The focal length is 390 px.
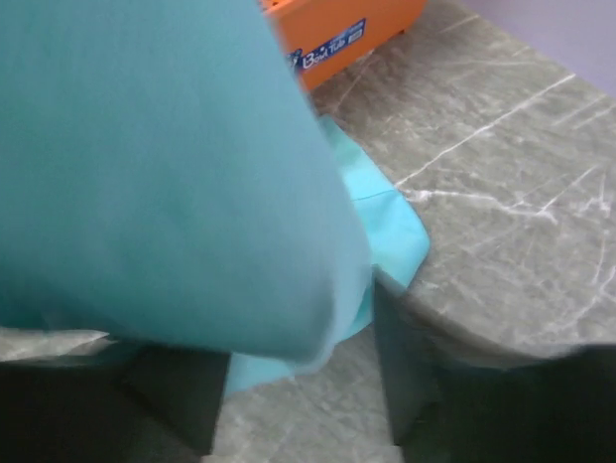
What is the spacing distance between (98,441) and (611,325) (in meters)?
0.48

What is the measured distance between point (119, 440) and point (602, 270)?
1.596ft

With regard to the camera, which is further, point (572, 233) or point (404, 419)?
point (572, 233)

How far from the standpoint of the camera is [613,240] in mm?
417

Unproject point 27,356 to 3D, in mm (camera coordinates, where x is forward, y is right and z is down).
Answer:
(393, -280, 124)

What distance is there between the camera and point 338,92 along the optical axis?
488mm

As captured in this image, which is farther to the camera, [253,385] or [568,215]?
[568,215]

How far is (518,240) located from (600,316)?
109 millimetres

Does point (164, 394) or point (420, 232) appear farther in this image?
point (420, 232)

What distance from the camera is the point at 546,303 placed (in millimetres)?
396

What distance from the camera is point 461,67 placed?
0.50 meters

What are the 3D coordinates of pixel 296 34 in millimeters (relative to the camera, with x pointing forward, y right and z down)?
(358, -11, -182)

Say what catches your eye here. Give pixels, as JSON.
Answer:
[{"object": "t-shirt", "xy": [162, 163]}]

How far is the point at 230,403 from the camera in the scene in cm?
37.2

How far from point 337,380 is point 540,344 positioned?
20.7 cm

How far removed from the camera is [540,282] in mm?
404

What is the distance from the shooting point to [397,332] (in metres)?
0.10

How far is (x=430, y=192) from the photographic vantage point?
17.35 inches
